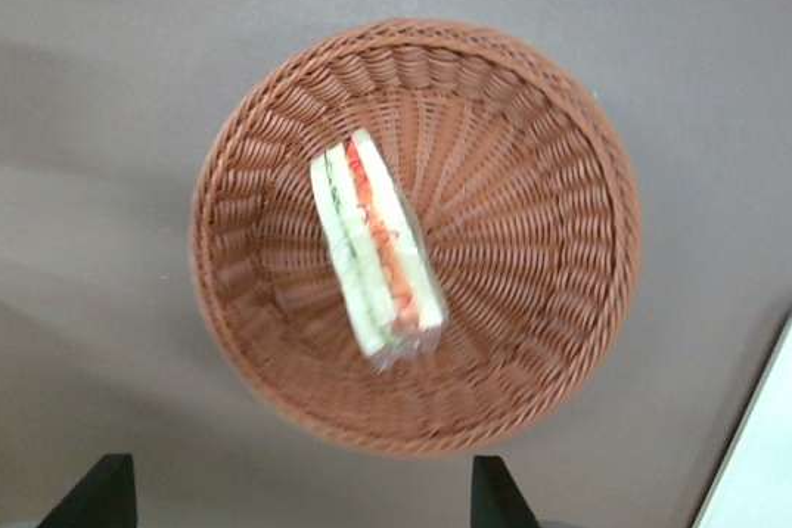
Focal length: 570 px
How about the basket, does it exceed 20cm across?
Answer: yes
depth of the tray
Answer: 45.9cm
